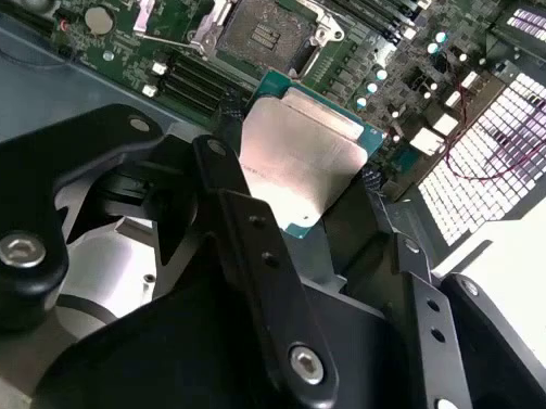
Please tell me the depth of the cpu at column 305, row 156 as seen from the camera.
14.1 centimeters

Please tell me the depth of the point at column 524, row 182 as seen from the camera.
24.6 centimeters

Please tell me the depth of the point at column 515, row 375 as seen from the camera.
9.2 centimeters

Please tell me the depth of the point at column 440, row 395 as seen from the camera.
7.2 centimeters

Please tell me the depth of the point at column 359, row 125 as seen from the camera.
13.8 centimeters

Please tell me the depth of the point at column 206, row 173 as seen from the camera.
9.7 centimeters

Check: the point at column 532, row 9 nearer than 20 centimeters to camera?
no

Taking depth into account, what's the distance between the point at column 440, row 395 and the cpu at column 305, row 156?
8.5 centimeters

